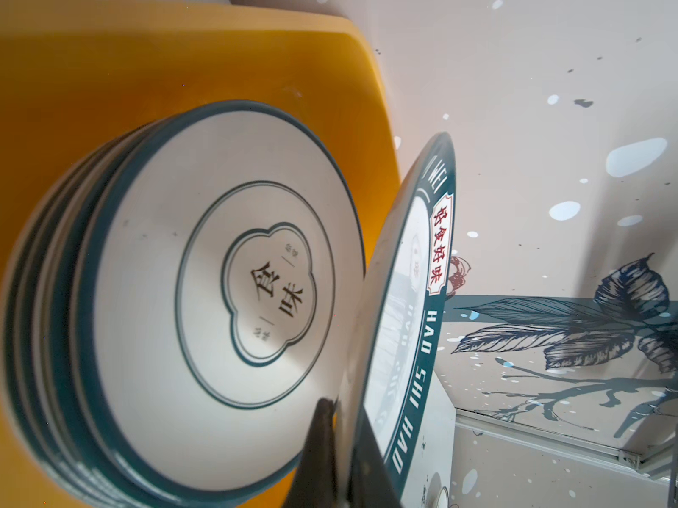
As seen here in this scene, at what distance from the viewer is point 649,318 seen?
13.74 inches

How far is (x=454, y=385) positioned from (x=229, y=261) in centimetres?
77.3

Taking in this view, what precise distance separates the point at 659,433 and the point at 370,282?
867mm

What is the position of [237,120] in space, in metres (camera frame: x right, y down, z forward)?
(-0.044, -0.054, 0.122)

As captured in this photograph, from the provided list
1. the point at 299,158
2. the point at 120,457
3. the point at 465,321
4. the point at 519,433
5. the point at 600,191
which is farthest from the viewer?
the point at 519,433

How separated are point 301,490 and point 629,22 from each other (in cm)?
25.6

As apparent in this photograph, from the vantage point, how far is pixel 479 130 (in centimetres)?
22.6

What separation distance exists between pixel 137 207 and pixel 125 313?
33 millimetres

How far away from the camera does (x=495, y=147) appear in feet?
0.768

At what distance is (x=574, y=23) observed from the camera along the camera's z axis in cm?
16.3

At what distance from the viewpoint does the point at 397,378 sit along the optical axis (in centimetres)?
18.0

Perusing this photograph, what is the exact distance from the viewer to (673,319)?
13.25 inches

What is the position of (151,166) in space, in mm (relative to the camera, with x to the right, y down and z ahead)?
(-64, -28, 97)

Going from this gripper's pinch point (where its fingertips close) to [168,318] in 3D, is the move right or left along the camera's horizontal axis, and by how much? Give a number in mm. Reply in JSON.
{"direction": "left", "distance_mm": 63}

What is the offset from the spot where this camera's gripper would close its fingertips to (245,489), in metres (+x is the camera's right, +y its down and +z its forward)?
(-0.042, 0.054, 0.040)

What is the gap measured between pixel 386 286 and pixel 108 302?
0.087 m

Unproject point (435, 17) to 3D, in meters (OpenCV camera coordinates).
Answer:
(0.061, -0.140, 0.178)

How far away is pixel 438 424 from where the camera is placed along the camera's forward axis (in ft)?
2.201

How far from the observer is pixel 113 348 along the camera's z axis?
0.299 feet

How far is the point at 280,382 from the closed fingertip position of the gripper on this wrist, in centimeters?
7.7

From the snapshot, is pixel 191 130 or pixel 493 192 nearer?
pixel 191 130

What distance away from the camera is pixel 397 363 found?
177mm

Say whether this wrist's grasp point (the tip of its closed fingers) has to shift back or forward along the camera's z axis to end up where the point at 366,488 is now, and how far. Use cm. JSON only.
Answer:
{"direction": "back", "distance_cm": 3.3}

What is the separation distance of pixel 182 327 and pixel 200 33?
0.099 m

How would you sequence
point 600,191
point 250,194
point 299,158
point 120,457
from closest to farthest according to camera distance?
point 120,457 → point 250,194 → point 299,158 → point 600,191

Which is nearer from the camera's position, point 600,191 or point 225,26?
point 225,26

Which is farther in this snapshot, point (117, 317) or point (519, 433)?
point (519, 433)
